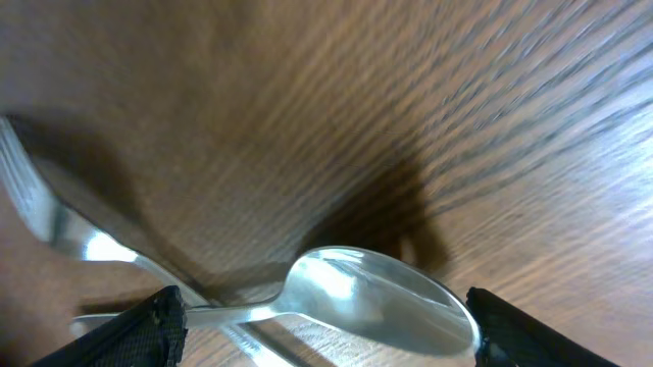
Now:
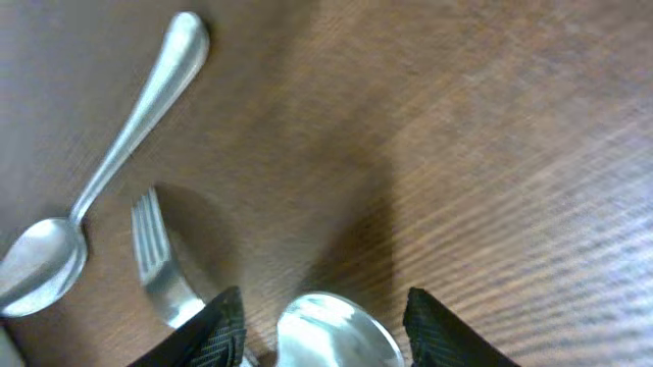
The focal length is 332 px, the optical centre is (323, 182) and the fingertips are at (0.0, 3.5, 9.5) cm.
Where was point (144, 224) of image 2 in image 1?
[1, 152]
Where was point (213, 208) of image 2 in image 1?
[86, 123]
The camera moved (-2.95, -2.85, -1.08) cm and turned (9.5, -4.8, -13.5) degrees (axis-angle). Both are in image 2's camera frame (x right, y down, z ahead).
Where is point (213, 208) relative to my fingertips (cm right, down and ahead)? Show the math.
Same point in image 1: (86, 123)
Lens distortion: small
Corrected for the turn = (86, 123) rotated by (-9.5, 4.8, 13.5) degrees = (143, 134)
Parallax in y = 134 − 208 = -74 px
Pixels from centre = 134 − 182 = -48 px
Depth = (focal length × move down − pixels from centre × move ahead) ÷ parallax = (332 × (-2.85) − (-48) × (-1.08)) ÷ (-74) = (-946.2 − 51.84) ÷ (-74) = -998.04 ÷ (-74) = 13.5 cm
Right of the camera = (x − centre x) × depth ÷ focal length = (213 − 323) × 13.5 ÷ 332 = -4.5 cm
Down from the camera = (y − centre y) × depth ÷ focal length = (208 − 182) × 13.5 ÷ 332 = 1.1 cm
From the fingertips = (right, down, depth) − fingertips = (-4.5, 1.1, 13.5) − (0.0, 3.5, 9.5) = (-4.5, -2.4, 4.0) cm
Would the fingertips close on that exact spot? no
